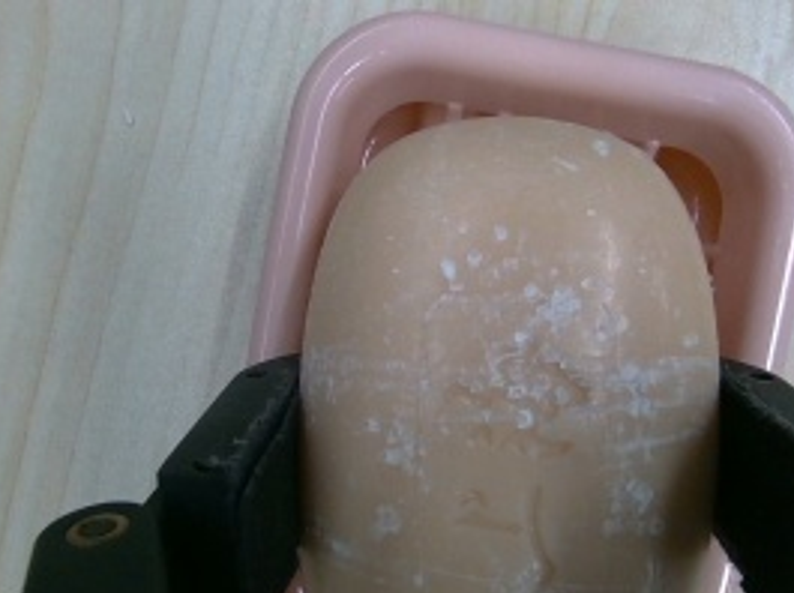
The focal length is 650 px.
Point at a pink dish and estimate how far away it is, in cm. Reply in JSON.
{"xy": [417, 70], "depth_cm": 10.9}
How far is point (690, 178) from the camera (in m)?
0.117
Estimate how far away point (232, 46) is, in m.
0.129
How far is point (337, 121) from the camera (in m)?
0.109
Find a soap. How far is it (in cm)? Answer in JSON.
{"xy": [510, 330], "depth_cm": 7.4}
